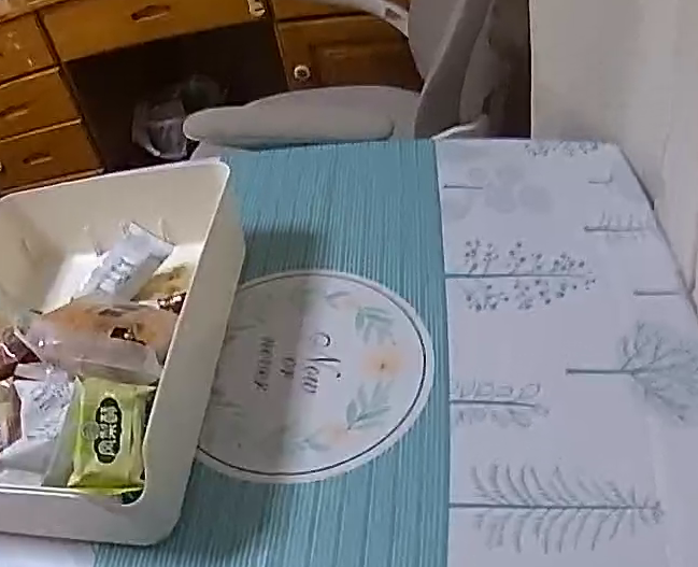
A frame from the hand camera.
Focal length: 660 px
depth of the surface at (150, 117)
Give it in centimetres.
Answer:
173.7
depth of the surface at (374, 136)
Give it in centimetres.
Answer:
70.9
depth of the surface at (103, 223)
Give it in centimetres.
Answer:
58.7
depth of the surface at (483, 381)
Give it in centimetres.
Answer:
45.9
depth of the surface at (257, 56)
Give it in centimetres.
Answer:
177.9
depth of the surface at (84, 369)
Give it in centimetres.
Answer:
38.6
